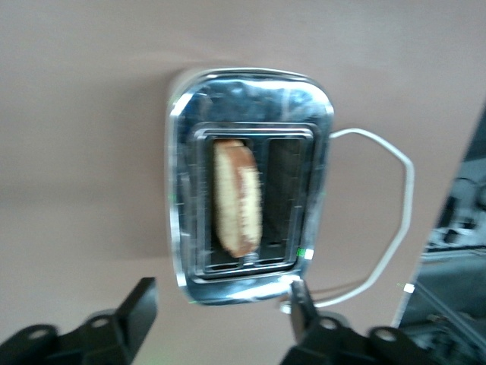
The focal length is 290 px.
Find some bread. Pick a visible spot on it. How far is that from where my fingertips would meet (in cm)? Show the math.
Where the fingertips would meet: pixel (225, 290), depth ≈ 16.4 cm
Bread: pixel (237, 182), depth ≈ 25.1 cm
Ahead = object depth - fingertip depth = 25.1 - 16.4 = 8.7 cm
Right of the fingertips ≈ 0.4 cm
Down from the fingertips ≈ -6.1 cm
Distance = sqrt(ahead^2 + right^2 + down^2) = sqrt(8.7^2 + 0.4^2 + (-6.1)^2) = 10.6 cm
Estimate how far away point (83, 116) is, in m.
0.381
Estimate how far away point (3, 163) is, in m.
0.376
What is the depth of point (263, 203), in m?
0.327
